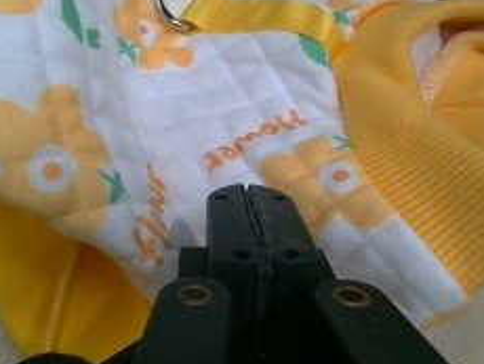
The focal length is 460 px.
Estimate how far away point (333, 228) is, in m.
0.097
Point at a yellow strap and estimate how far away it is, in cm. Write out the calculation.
Position in the image: (217, 13)
Edge pixels: (190, 4), (341, 33)
Apparent size = √((341 - 190)² + (33 - 4)²) = 154 px
Real size ≈ 4.8 cm
Depth = focal length × real size / apparent size = 460 × 4.8 / 154 = 14.3 cm
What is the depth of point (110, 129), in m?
0.099
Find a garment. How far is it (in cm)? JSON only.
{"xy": [89, 114], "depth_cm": 9.2}
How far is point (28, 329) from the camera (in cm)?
9.1
